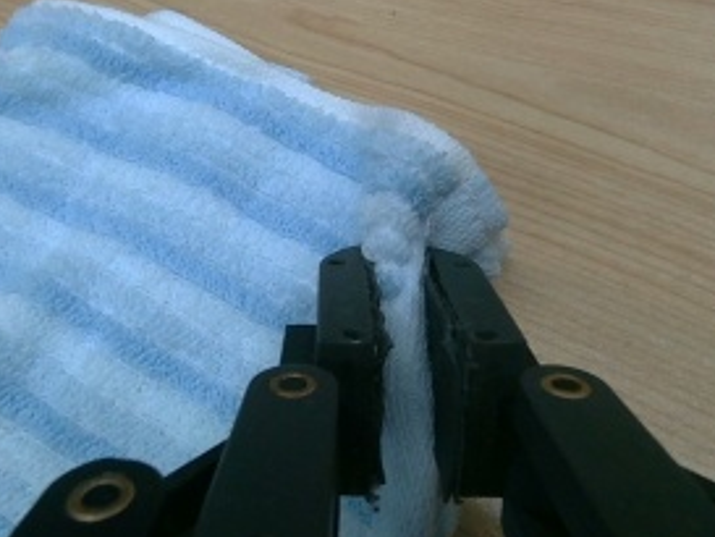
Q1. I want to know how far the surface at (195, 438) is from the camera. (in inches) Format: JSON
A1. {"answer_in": 3.2}

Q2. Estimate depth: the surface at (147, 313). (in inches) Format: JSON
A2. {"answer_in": 3.5}

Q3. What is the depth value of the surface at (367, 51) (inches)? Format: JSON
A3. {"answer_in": 6.0}

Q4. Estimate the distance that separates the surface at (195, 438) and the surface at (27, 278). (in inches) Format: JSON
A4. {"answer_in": 1.6}

